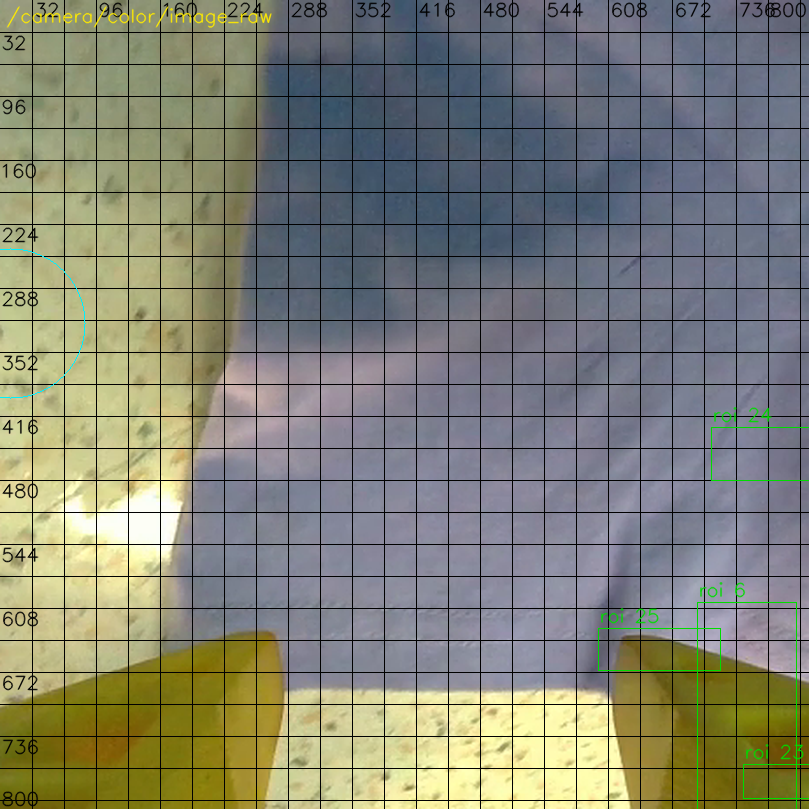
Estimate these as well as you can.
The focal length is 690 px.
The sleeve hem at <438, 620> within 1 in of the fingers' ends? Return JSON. {"value": false}
